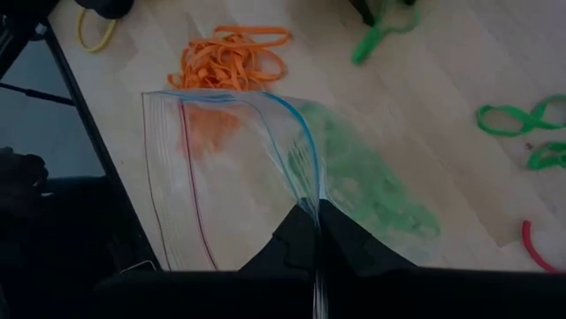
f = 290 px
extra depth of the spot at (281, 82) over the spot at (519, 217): 7 cm
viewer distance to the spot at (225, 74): 30 cm
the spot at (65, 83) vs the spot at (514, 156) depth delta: 20 cm
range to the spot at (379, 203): 26 cm
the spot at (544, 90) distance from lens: 22 cm
